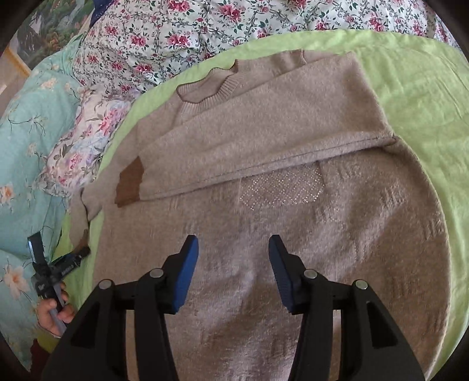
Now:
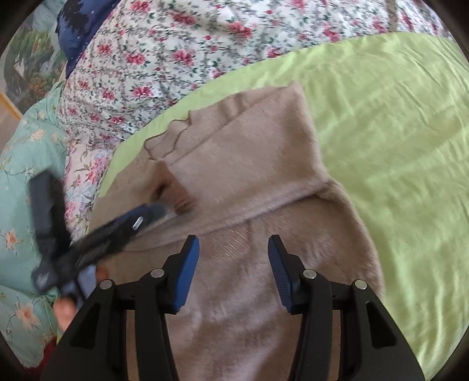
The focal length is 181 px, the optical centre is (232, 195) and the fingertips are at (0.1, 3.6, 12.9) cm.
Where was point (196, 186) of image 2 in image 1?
[250, 126]
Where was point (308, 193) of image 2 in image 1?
[378, 143]
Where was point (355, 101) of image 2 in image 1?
[404, 83]
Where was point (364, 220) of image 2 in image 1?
[428, 175]
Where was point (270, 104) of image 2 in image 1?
[330, 63]
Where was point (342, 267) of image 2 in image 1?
[416, 213]
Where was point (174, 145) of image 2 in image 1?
[218, 88]
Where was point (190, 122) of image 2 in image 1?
[237, 70]
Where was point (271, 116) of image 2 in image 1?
[332, 74]
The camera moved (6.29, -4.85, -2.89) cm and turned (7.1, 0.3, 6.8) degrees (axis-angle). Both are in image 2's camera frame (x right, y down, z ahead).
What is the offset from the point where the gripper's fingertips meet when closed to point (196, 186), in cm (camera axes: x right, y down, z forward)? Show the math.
Same point in image 1: (250, 126)
Lens distortion: small
With the camera's turn undone = (250, 126) rotated by (-7.1, -0.3, -6.8) degrees = (242, 149)
Disparity in x = 242 − 196 = 46 px
Pixels from centre = 242 − 232 = 10 px
Depth = (focal length × move right − pixels from centre × move ahead) / disparity = (181 × 6.29 − 10 × (-2.89)) / 46 = (1138.49 − (-28.9)) / 46 = 1167.39 / 46 = 25.4 cm
Right of the camera = (x − centre x) × depth / focal length = (196 − 232) × 25.4 / 181 = -5.1 cm
Down from the camera = (y − centre y) × depth / focal length = (186 − 195) × 25.4 / 181 = -1.3 cm
Offset = (right, down, depth) − fingertips = (-5.1, -1.3, 25.4) − (0.1, 3.6, 12.9) = (-5.2, -4.9, 12.5) cm
Between the fingers? no
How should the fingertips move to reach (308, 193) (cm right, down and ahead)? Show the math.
Same point in image 1: (378, 143)
Lens distortion: too large to triangulate
Depth ≈ 16.0 cm
Right of the camera ≈ 7.1 cm
Down from the camera ≈ -0.2 cm
Offset = (right, down, depth) − fingertips = (7.1, -0.2, 16.0) − (0.1, 3.6, 12.9) = (7.0, -3.8, 3.1) cm
Between the fingers? no
